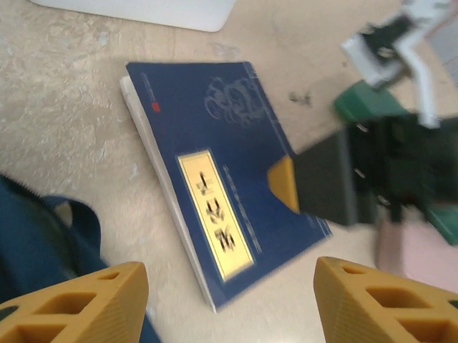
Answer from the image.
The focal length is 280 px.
Question: real length of the notebook at pixel (213, 137)?
Answer: ~0.184 m

